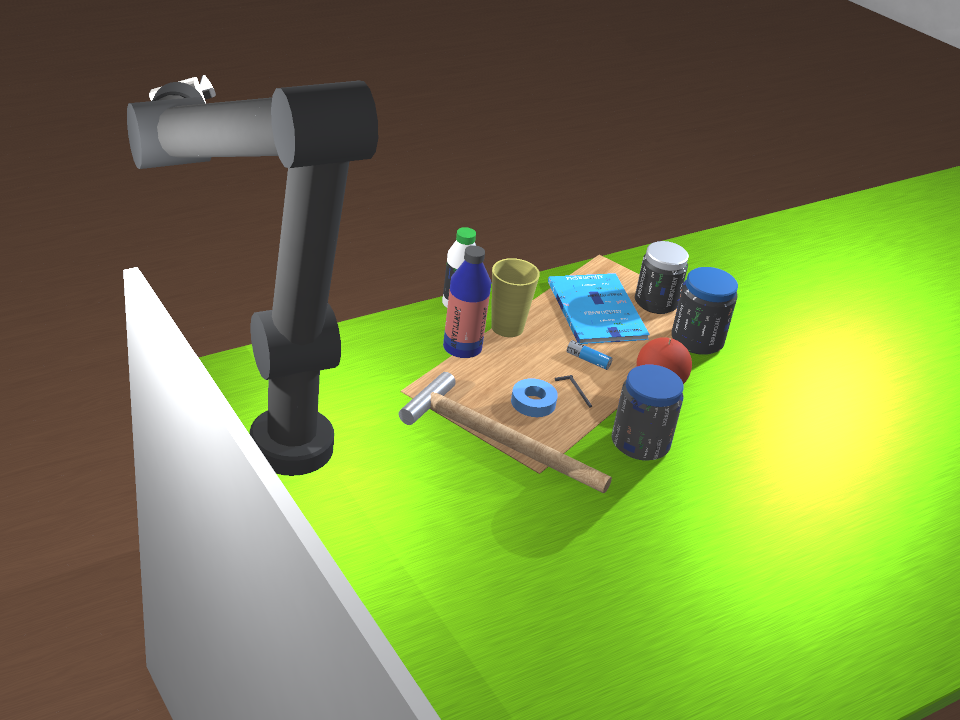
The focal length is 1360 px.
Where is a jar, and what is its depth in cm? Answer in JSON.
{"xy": [661, 277], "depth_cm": 217.2}
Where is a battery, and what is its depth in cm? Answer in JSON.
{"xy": [589, 355], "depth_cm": 208.3}
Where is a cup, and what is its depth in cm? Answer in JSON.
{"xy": [512, 295], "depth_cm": 206.5}
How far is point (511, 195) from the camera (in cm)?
377.6
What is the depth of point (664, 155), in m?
4.06
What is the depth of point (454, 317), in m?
2.03
